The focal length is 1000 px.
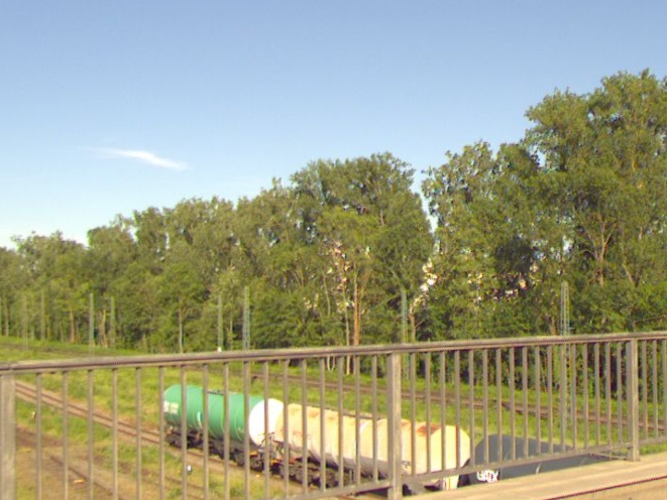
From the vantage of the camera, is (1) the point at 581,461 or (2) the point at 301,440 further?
(2) the point at 301,440

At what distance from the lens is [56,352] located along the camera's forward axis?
16.4ft

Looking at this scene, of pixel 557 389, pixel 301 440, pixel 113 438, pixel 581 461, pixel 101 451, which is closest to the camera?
pixel 557 389

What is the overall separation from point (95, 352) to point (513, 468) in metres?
37.2

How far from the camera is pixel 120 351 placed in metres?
5.22

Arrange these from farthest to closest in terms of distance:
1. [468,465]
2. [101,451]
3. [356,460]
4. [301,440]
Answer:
[101,451] → [301,440] → [356,460] → [468,465]

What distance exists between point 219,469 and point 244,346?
56.4 meters

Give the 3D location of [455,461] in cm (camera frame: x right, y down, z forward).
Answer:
(564, 933, 4550)

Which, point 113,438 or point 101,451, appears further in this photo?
point 113,438

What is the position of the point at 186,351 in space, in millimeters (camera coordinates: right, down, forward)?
(-792, 531, 5466)

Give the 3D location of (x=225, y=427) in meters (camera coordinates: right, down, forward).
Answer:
(-6.69, 10.71, 62.69)

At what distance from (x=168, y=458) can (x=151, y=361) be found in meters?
61.2

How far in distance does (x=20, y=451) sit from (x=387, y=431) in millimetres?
31495

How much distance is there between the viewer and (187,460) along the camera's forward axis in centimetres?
5917

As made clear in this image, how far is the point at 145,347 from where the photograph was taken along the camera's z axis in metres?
5.23

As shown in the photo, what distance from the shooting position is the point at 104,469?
198 ft

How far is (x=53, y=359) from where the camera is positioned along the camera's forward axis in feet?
16.5

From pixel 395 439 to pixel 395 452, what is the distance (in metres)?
0.59

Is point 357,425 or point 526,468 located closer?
point 526,468

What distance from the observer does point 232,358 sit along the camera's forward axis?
5.68 m

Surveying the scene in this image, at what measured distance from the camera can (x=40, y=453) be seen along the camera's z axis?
67.6 meters

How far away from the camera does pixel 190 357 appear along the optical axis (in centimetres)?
550

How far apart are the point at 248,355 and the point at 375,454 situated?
43.9m
